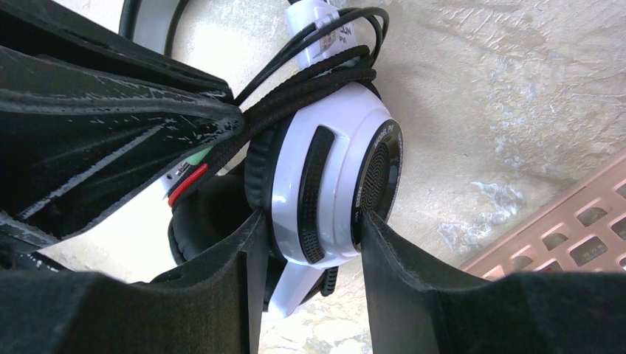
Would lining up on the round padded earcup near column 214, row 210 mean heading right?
No.
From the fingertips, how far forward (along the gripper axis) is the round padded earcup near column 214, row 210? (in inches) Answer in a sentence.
The remaining forward travel before the fingers are even with the round padded earcup near column 214, row 210 is 0.5 inches.
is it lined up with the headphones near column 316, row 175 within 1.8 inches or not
Yes.
